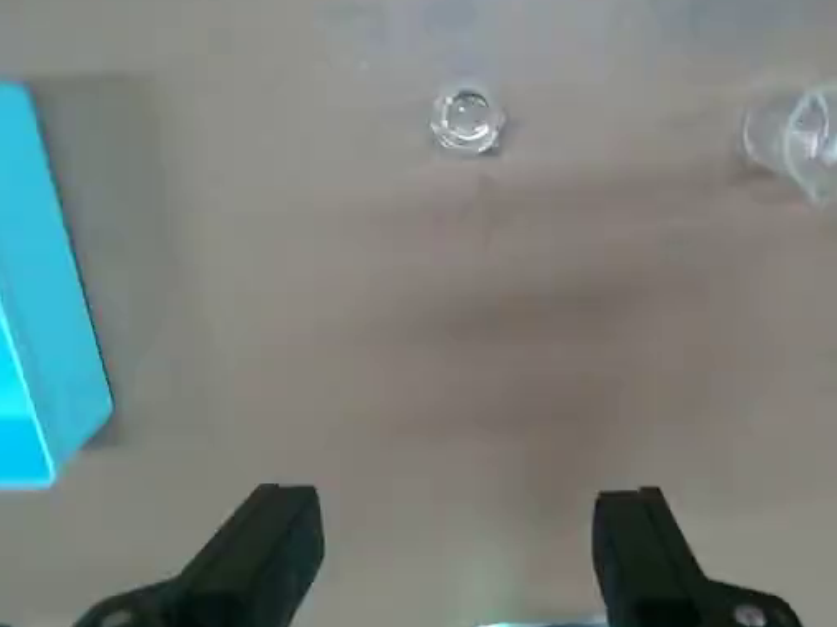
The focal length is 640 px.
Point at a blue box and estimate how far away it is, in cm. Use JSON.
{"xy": [42, 400], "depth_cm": 51.2}
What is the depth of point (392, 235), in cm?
55.3
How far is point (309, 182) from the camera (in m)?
0.54
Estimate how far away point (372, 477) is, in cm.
63.4
